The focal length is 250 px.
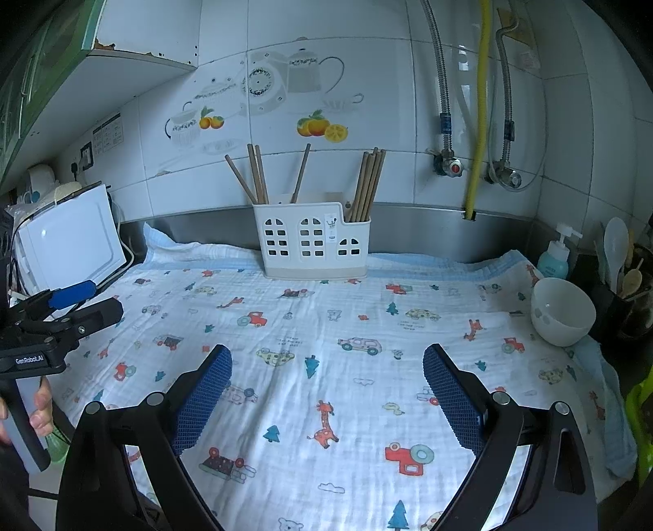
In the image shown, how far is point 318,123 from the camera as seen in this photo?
0.418 m

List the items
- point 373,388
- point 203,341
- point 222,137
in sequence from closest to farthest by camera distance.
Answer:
point 373,388 → point 203,341 → point 222,137

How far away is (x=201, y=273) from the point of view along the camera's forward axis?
0.491 meters

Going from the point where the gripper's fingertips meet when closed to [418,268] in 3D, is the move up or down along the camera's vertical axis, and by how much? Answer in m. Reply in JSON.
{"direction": "up", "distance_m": 0.054}

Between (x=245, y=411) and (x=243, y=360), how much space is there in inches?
2.99

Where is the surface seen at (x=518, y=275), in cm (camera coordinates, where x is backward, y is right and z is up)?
(-36.3, 35.3, 0.5)

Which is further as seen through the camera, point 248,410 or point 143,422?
point 248,410

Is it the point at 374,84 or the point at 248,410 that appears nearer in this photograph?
the point at 248,410

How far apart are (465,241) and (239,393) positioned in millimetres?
496

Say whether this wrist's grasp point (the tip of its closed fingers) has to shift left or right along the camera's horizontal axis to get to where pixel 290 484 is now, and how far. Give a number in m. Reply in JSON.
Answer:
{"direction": "left", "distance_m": 0.031}

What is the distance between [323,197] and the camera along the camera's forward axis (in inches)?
17.05

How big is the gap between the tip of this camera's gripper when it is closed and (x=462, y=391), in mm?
74

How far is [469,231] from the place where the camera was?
0.459 meters

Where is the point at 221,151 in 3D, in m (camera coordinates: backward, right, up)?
(-0.463, -0.225, 0.273)

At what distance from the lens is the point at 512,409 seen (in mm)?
57

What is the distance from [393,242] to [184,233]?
49.8 centimetres

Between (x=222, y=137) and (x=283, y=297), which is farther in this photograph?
(x=222, y=137)

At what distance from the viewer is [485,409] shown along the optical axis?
0.061 meters

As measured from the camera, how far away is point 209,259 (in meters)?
0.529

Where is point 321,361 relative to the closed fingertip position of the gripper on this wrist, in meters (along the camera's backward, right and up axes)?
(-0.161, -0.006, -0.063)

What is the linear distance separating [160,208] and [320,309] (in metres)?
0.520

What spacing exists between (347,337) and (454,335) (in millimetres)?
150

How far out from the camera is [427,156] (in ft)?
1.384

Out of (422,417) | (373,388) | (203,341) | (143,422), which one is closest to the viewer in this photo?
(143,422)

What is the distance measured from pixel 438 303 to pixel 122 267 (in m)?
0.787

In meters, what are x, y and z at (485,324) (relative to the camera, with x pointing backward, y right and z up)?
(-0.315, 0.236, -0.070)

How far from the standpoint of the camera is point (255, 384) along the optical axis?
260 mm
